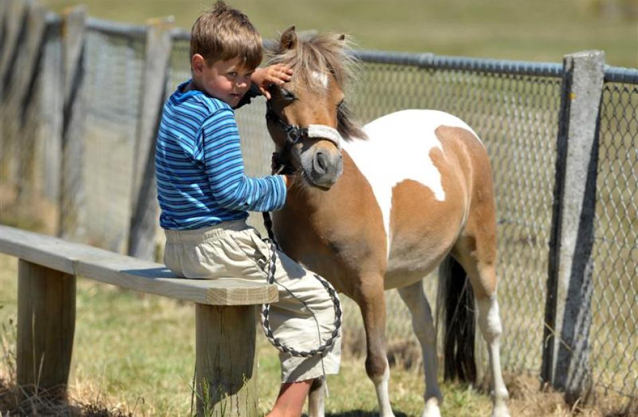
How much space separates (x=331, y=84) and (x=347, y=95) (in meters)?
0.47

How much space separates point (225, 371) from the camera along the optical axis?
726 cm

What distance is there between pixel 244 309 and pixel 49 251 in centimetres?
197

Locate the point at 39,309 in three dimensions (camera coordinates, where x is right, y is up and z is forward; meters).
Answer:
(-1.37, -0.50, 9.50)

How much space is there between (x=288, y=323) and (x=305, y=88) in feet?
2.98

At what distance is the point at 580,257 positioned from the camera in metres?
10.0

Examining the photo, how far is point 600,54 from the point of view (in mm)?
9664

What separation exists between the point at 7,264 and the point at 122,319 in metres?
3.01

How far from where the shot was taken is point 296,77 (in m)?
7.46

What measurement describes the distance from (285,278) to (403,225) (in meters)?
1.62

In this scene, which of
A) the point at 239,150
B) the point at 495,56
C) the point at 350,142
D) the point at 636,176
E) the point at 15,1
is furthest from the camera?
the point at 495,56

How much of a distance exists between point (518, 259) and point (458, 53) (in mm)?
36630

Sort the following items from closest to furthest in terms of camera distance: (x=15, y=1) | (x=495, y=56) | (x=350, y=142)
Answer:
(x=350, y=142) < (x=15, y=1) < (x=495, y=56)

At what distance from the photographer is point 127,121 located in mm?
16531

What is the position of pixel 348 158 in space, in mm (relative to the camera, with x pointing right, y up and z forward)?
(127, 219, 8406)

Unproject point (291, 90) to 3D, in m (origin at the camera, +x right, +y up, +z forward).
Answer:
(-0.10, 0.46, 7.46)

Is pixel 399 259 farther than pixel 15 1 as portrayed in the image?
No

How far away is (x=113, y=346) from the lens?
41.0 ft

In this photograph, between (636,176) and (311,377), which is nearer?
(311,377)

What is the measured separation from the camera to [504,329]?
11562 millimetres

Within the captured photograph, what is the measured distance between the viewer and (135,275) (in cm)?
778

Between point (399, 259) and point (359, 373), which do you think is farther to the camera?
point (359, 373)

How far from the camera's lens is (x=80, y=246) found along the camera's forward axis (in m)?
9.55
